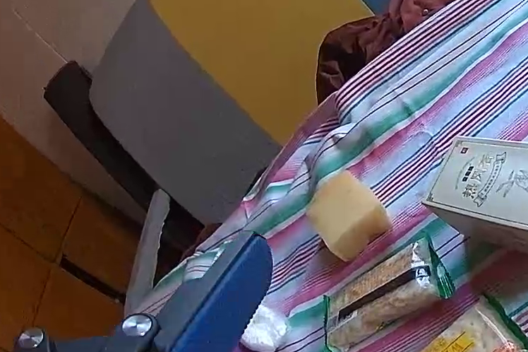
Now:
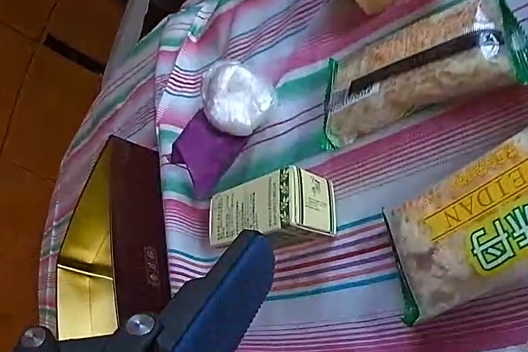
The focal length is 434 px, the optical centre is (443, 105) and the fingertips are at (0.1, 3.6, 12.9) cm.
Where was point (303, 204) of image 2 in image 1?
out of view
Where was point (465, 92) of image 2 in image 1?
[412, 310]
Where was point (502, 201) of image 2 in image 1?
out of view
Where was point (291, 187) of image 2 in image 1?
out of view
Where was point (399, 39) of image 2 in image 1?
[366, 279]
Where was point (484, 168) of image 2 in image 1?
out of view
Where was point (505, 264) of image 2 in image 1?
out of view
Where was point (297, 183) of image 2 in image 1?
out of view
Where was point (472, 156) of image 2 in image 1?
[420, 349]
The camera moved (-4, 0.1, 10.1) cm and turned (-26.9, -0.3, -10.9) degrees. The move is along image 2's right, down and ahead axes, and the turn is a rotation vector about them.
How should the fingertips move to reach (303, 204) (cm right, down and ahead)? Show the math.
Same point in image 1: out of view, so can't triangulate
Depth ~ 19.5 cm
Right of the camera ~ -6.6 cm
Down from the camera ~ 4.7 cm
Offset = (right, down, depth) - fingertips = (-6.6, 4.7, 19.5) - (0.1, 3.6, 12.9) = (-6.7, 1.1, 6.6) cm
Would the fingertips close on that exact spot? no
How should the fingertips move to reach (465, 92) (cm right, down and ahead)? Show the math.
Same point in image 1: (412, 310)
Lens distortion: too large to triangulate
Depth ~ 19.3 cm
Right of the camera = (x - centre x) * depth / focal length = (465 - 443) * 19.3 / 434 = 1.0 cm
Down from the camera = (y - centre y) * depth / focal length = (92 - 105) * 19.3 / 434 = -0.6 cm
Offset = (right, down, depth) - fingertips = (1.0, -0.6, 19.3) - (0.1, 3.6, 12.9) = (0.9, -4.2, 6.4) cm
Would the fingertips close on that exact spot? no
